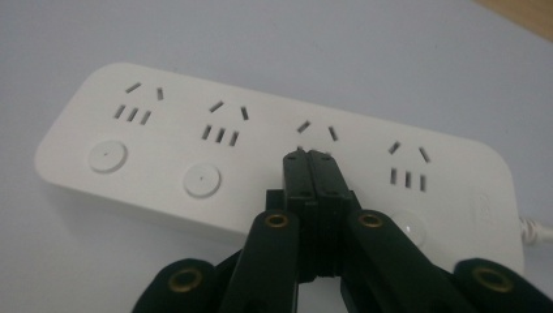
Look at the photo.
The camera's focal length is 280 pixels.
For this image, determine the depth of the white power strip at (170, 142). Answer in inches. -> 4.9 inches
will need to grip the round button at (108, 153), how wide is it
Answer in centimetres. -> 1.5 centimetres
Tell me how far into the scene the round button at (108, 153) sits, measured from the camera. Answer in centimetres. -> 11.9 centimetres
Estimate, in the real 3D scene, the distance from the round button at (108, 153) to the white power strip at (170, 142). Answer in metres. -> 0.025 metres
